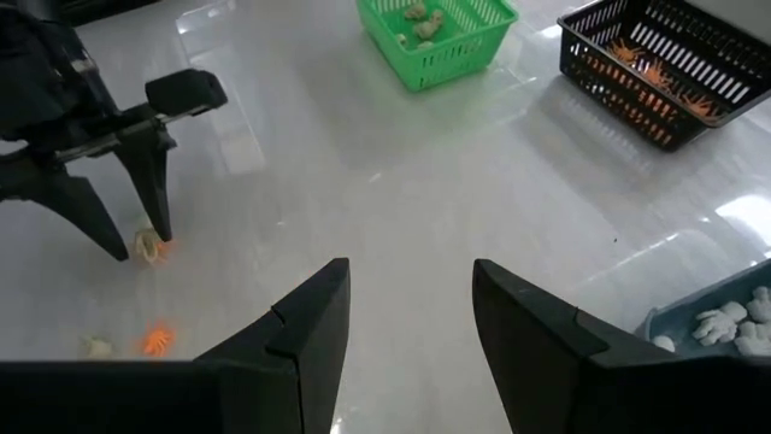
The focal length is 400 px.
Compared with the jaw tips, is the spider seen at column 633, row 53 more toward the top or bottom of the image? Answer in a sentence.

The spider seen at column 633, row 53 is nearer the top of the image than the jaw tips.

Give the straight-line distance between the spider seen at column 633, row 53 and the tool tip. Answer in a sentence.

The gap from the gripper tips to the spider seen at column 633, row 53 is around 40.2 centimetres.

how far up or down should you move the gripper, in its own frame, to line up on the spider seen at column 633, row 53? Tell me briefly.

It's 7.1 centimetres up.

